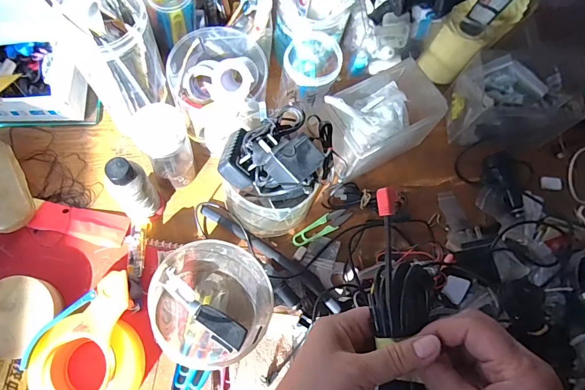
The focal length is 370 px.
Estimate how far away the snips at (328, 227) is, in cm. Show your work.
Edge pixels: (292, 242), (351, 211)
Physical size ≈ 9.5 cm
Apparent size = √((351 - 292)² + (242 - 211)²) = 67 px
Distance from the camera = focal length · physical size / apparent size = 370 · 9.5 / 67 = 52.5 cm
